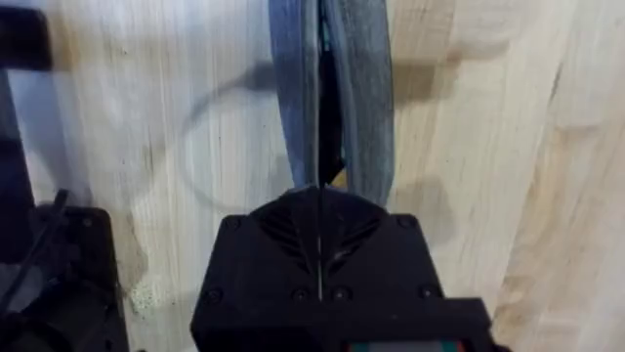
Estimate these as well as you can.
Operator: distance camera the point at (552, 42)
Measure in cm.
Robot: Roughly 28 cm.
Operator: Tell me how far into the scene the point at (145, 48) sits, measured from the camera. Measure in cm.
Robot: The camera is 29 cm from the point at (145, 48).
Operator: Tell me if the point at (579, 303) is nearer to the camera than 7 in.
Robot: No.
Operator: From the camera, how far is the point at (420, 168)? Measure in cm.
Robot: Approximately 31 cm.
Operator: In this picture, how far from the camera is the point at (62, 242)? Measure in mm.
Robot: Maybe 328 mm.
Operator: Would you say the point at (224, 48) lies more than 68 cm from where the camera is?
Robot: No.
